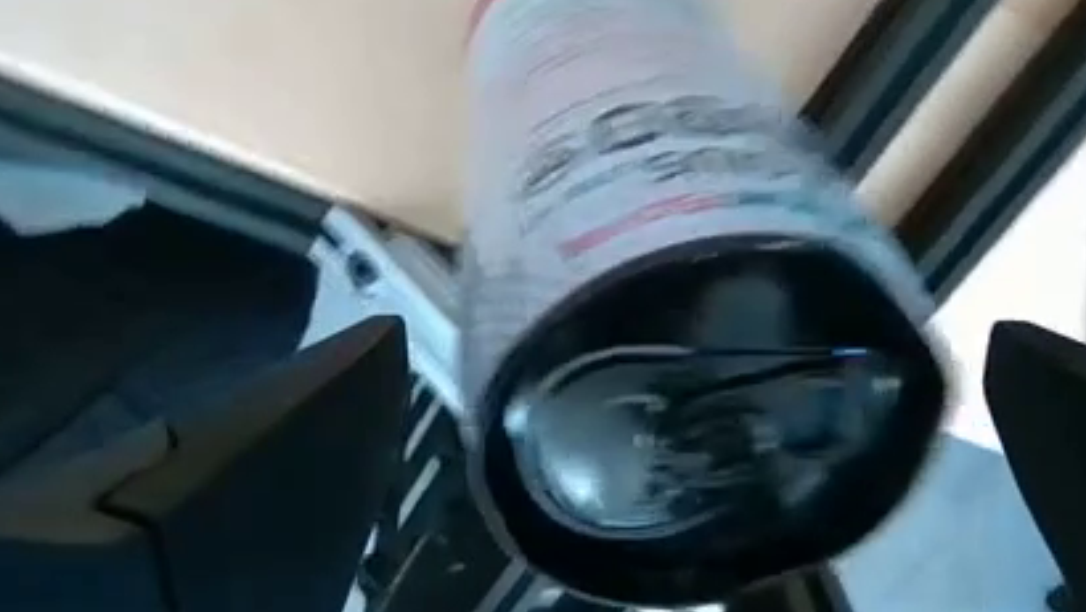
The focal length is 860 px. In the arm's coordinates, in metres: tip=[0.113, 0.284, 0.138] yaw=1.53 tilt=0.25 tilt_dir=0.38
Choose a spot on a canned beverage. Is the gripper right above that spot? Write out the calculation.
Canned beverage: pixel (721, 417)
Spot straight below the gripper: (706, 357)
Gap right in the picture: about 0.000 m
Gap up in the picture: about -0.001 m
Picture right, in the arm's axes = (cos(yaw), sin(yaw)) = (cos(1.53), sin(1.53)) = (0.041, 0.999)
Picture up, in the arm's axes = (-sin(yaw), cos(yaw)) = (-0.999, 0.041)
Move = gap right * picture right + gap up * picture up = 0.000 * (0.041, 0.999) + (-0.001) * (-0.999, 0.041) = (0.001, 0.000) m
Target = tip + move = (0.113, 0.284) + (0.001, 0.000) = (0.114, 0.284) m
Length of the move = sqrt(0.001^2 + 0.000^2) = 0.001 m
Lined up (within 0.02 m)? 0.001 < 0.02, so yes
